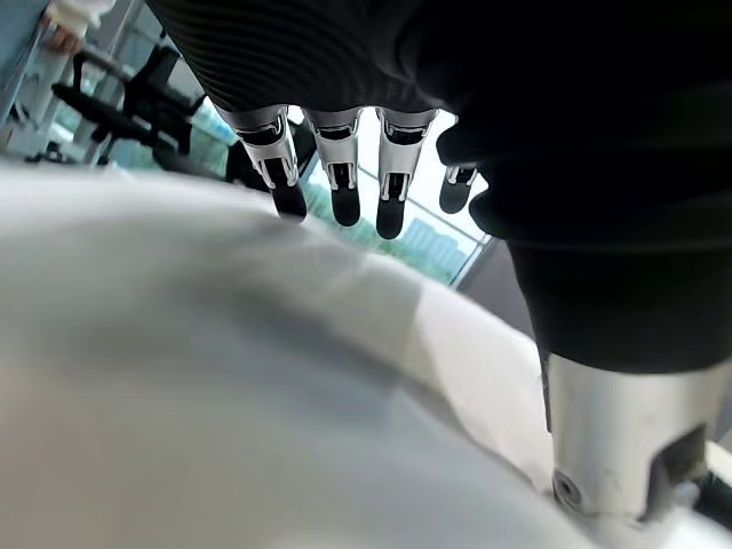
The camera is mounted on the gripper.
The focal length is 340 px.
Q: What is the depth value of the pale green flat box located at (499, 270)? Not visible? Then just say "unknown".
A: unknown
Q: Which one is farther, camera-wise: the white duvet located at (172, 388) or the surface at (255, 141)? Not visible? Then just say "unknown".
A: the surface at (255, 141)
